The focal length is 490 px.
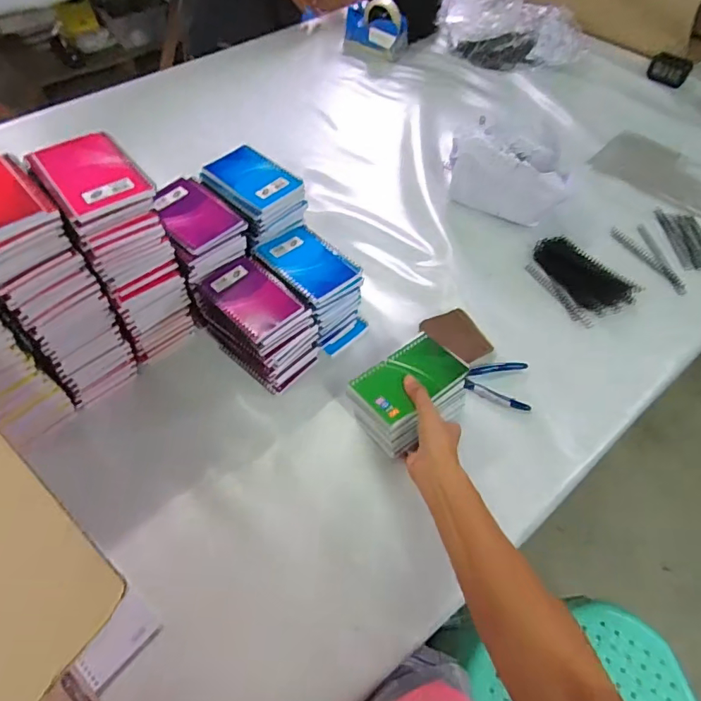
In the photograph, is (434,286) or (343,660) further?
(434,286)

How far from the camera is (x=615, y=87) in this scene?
1.23 m

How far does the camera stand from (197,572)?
579 mm

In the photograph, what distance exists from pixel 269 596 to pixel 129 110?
105.4cm

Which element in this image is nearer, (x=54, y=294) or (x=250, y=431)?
(x=54, y=294)

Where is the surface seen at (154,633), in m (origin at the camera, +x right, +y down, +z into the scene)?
(-0.216, 0.311, 0.534)

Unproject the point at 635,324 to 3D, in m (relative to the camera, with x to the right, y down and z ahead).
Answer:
(0.456, -0.042, 0.779)

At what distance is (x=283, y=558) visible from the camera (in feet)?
1.99

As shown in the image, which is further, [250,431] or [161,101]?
[161,101]

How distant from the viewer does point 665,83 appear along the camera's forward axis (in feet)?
4.06

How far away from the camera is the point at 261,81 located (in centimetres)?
121.5

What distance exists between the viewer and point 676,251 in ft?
2.91

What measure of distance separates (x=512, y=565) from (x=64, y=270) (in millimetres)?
551

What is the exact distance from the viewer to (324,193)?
3.306ft

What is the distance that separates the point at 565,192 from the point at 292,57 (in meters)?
0.83

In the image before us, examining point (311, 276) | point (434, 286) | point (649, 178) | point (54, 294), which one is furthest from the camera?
point (649, 178)

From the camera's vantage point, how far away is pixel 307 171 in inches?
42.25

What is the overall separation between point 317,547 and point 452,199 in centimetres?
69.1

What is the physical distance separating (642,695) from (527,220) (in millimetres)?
773

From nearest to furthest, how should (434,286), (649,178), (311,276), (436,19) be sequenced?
(311,276) < (434,286) < (649,178) < (436,19)

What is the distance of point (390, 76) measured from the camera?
50.61 inches

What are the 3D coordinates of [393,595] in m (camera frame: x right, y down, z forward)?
(0.052, 0.292, 0.579)

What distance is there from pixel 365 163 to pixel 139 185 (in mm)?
620
